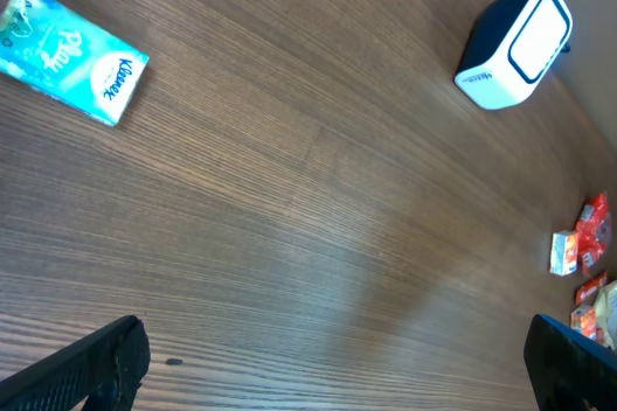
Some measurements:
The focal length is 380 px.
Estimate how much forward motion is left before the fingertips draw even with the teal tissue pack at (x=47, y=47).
166 mm more.

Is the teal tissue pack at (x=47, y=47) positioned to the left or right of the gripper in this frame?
Left for the teal tissue pack at (x=47, y=47).

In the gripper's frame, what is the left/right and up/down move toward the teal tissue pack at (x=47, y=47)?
It's 169 mm left and 57 mm up.

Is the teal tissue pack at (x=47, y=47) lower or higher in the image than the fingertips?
The teal tissue pack at (x=47, y=47) is higher in the image.

